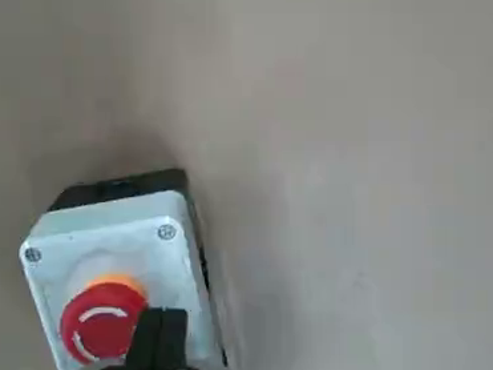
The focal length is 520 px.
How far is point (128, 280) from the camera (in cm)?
20.8
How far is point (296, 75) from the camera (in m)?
0.253
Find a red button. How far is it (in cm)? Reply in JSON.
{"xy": [100, 318], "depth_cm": 19.4}
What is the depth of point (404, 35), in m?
0.246
